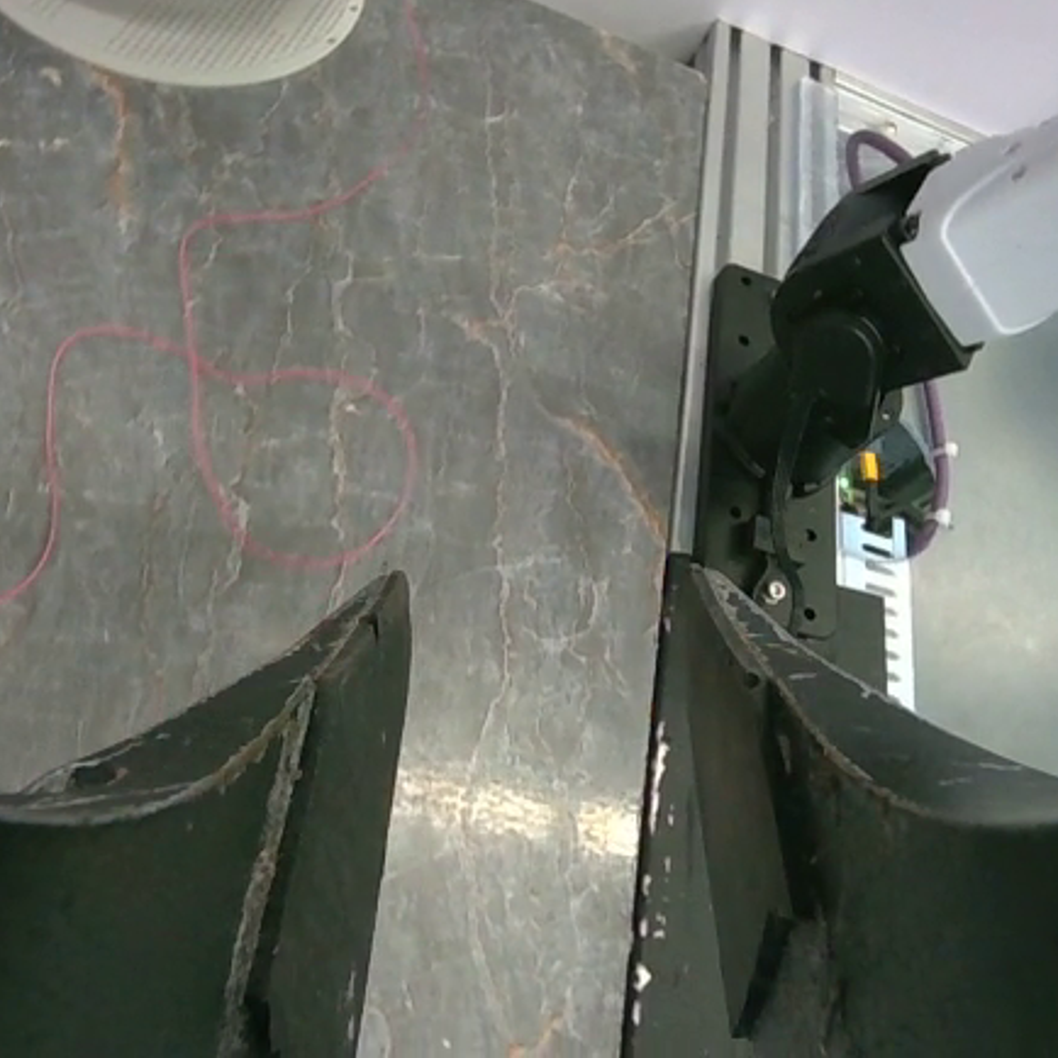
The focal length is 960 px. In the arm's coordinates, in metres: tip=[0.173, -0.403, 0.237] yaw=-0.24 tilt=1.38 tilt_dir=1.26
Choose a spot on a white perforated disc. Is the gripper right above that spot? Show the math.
White perforated disc: at (145, 23)
Spot straight below the gripper: (352, 823)
Gap right in the image ~ -0.135 m
Gap up in the image ~ 0.358 m
Image right, in the arm's axes = (cos(yaw), sin(yaw)) = (cos(-0.24), sin(-0.24)) = (0.971, -0.238)
Image up, in the arm's axes = (-sin(yaw), cos(yaw)) = (0.238, 0.971)
Move = gap right * image right + gap up * image up = -0.135 * (0.971, -0.238) + 0.358 * (0.238, 0.971) = (-0.046, 0.380) m
New position = tip + move = (0.173, -0.403) + (-0.046, 0.380) = (0.127, -0.023) m
Distance to move = sqrt((-0.046)**2 + 0.380**2) = 0.383 m
Lined up (within 0.02 m)? 0.383 >= 0.02, so no
